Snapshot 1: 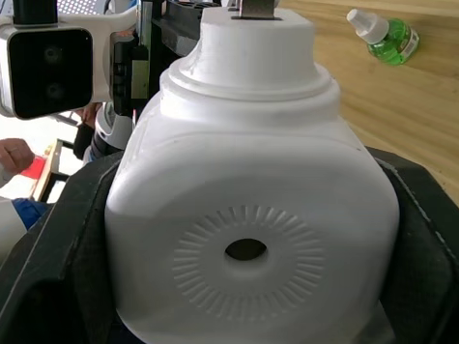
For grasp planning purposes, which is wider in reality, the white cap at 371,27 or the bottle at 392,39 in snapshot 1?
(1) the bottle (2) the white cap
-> 1
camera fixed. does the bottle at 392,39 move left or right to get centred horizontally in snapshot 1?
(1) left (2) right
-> 1
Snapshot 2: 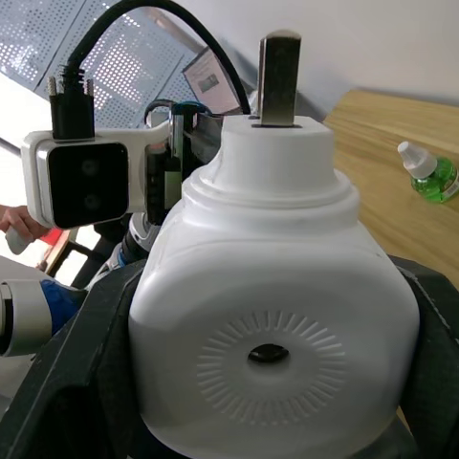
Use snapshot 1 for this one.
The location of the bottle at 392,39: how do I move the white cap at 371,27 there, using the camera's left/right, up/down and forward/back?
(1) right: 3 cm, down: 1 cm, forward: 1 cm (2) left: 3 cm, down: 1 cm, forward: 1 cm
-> 1
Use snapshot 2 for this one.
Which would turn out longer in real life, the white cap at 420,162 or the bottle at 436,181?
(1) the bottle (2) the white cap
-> 1
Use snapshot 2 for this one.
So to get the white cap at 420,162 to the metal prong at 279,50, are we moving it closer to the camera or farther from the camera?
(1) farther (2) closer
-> 2
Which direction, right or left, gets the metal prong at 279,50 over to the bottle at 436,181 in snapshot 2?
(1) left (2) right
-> 2
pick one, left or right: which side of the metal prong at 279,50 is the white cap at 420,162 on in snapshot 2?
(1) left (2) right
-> 2
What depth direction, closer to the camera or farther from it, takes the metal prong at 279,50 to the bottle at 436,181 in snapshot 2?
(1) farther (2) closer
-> 1
